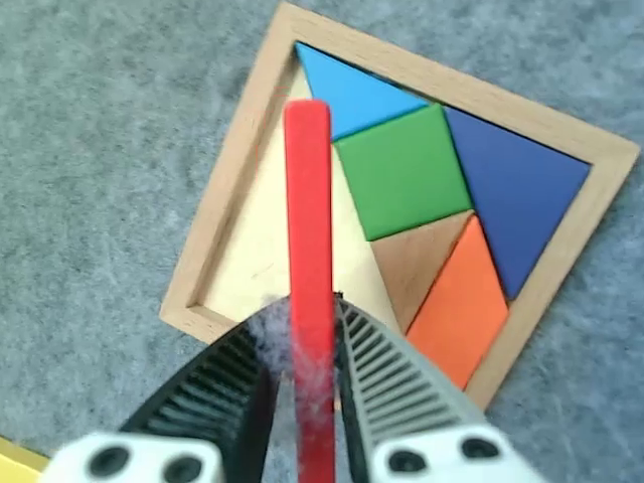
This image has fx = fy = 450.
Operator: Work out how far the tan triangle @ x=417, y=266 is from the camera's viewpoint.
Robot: Estimated at 14.3 centimeters.
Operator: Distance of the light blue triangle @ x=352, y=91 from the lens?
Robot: Roughly 13.6 centimeters from the viewpoint.
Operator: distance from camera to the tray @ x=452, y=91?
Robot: Depth: 13.1 centimeters.
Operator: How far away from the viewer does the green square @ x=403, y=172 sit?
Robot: 13.9 centimeters or so.
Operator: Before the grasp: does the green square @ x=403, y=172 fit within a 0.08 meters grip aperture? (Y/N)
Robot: Y
